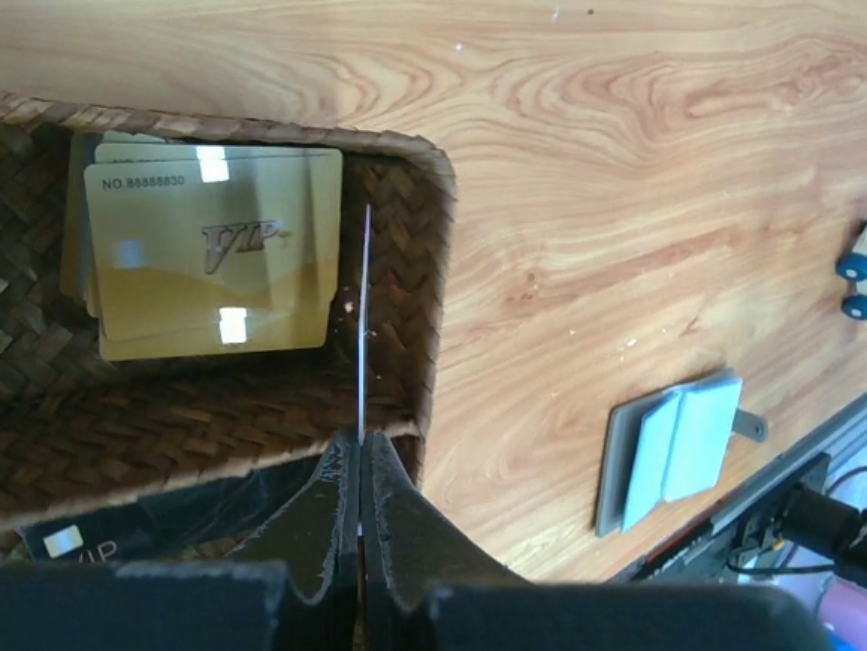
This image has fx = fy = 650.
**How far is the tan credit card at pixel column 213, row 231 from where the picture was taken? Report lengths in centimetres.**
21.2 cm

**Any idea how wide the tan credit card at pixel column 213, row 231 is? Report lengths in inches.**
1.9 in

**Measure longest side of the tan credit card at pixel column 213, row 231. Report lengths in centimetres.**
8.6 cm

